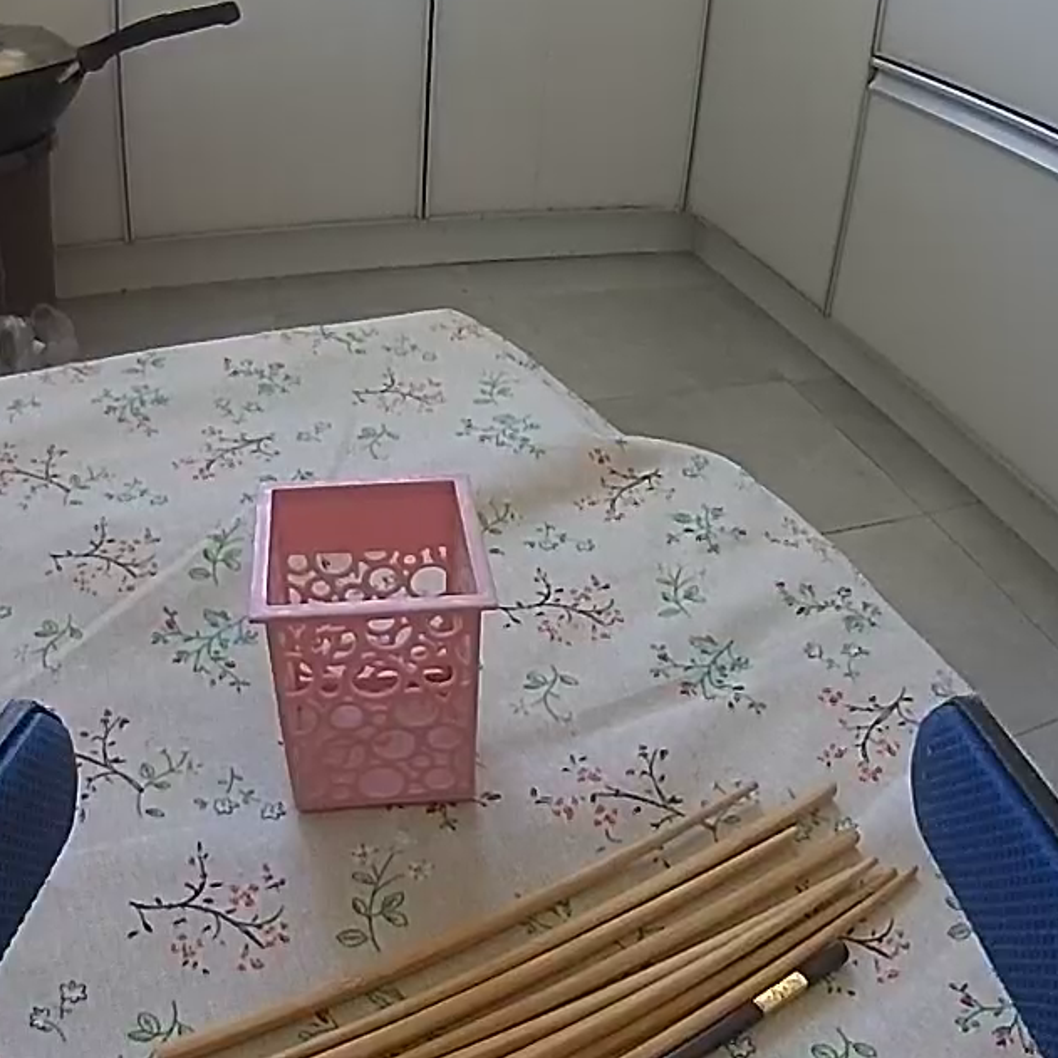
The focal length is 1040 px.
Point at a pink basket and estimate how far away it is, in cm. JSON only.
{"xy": [354, 705], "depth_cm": 34.2}
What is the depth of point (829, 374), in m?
1.303
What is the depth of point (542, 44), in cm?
136.1
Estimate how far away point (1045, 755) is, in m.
0.738
